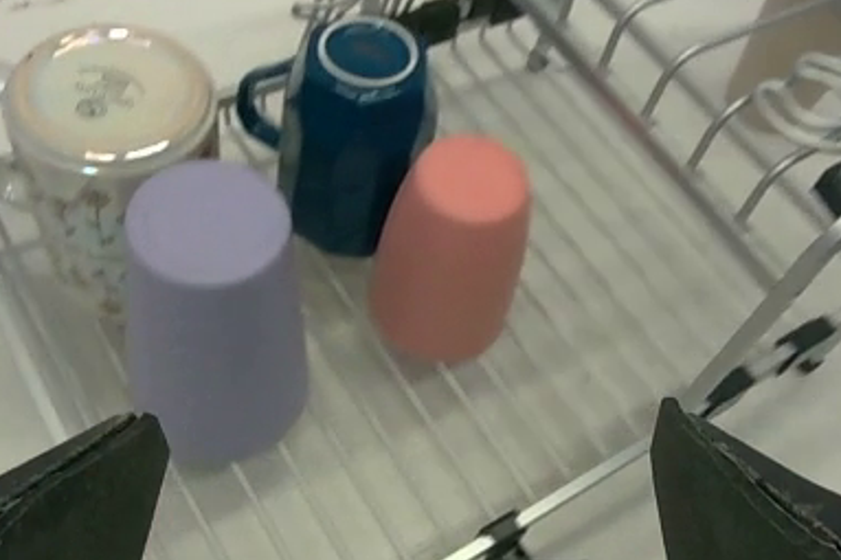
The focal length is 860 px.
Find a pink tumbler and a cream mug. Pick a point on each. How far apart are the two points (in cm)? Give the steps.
Pink tumbler: at (449, 258), depth: about 38.5 cm
Cream mug: at (108, 104), depth: about 35.2 cm
Gap across the image: about 15.3 cm
Depth gap = 38.5 - 35.2 = 3.3 cm
Total distance = sqrt(gap across the image^2 + depth gap^2) = sqrt(15.3^2 + 3.3^2) = 15.7 cm
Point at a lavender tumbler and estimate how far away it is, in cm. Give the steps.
Position in the image: (216, 339)
Edges: (127, 322), (300, 303)
Apparent size = sqrt((300 - 127)^2 + (322 - 303)^2) = 174 px
Actual size: about 6.7 cm
Distance from the camera = focal length * actual size / apparent size = 860 * 6.7 / 174 = 33.1 cm
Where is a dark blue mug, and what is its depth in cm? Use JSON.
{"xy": [361, 104], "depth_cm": 39.1}
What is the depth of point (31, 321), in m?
0.470
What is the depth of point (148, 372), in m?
0.354
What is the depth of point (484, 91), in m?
0.621
